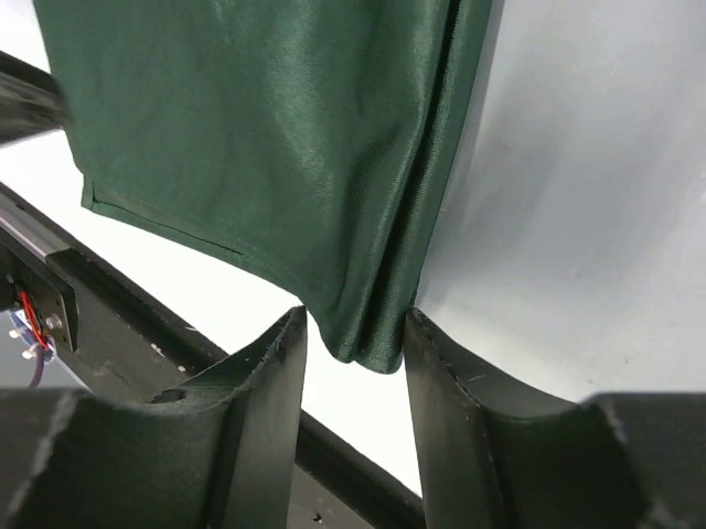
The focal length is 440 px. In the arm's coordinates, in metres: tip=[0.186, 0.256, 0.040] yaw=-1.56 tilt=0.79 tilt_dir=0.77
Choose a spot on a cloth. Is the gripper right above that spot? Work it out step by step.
Cloth: pixel (278, 137)
Going straight down, the gripper lands at: (372, 296)
Gap right in the picture: about -0.045 m
Gap up in the picture: about 0.054 m
Picture right, in the arm's axes = (cos(yaw), sin(yaw)) = (cos(-1.56), sin(-1.56)) = (0.011, -1.000)
Picture up, in the arm's axes = (-sin(yaw), cos(yaw)) = (1.000, 0.011)
Move = gap right * picture right + gap up * picture up = -0.045 * (0.011, -1.000) + 0.054 * (1.000, 0.011) = (0.054, 0.046) m
Target = tip + move = (0.186, 0.256) + (0.054, 0.046) = (0.240, 0.302) m
Length of the move = sqrt(0.054^2 + 0.046^2) = 0.071 m
Lined up (within 0.02 m)? 0.071 >= 0.02, so no
